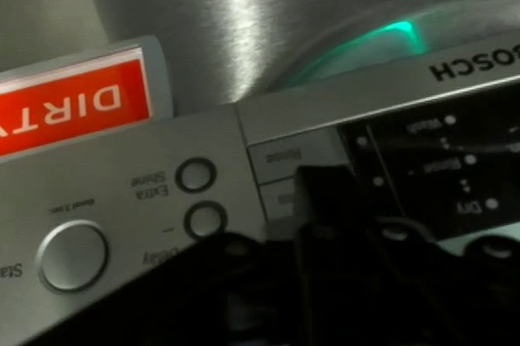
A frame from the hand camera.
<question>As seen in the frame, should the red DIRTY sign be carried up or down to reach the round Start button?</question>
<answer>Down.</answer>
<question>Hey, can you tell me if the round Start button is wider than 50 mm? (Y/N)</question>
<answer>N.</answer>
<question>Must the red DIRTY sign go left or right to be in the horizontal centre of the picture?</question>
<answer>Right.</answer>
